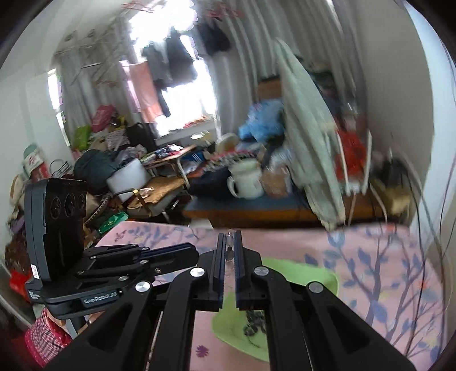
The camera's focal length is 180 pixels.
- Moving the white mug so it sits at the pink floral cloth seen at (x=363, y=249): farther from the camera, or closer to the camera?
Options: farther | closer
- closer
- From the camera's view, compared with the pink floral cloth seen at (x=363, y=249), is the pale green plastic tray seen at (x=230, y=321) right or left?
Options: left | right
- left
- In the wrist camera's frame, what's the left/right, up/down and forward/back translation from the pale green plastic tray seen at (x=230, y=321) to the white mug seen at (x=246, y=171)?
Options: left 4 cm / down 28 cm / forward 22 cm | left 4 cm / up 28 cm / forward 22 cm | right 4 cm / up 28 cm / forward 22 cm | right 4 cm / down 28 cm / forward 22 cm
- right 4 cm / up 28 cm / forward 22 cm
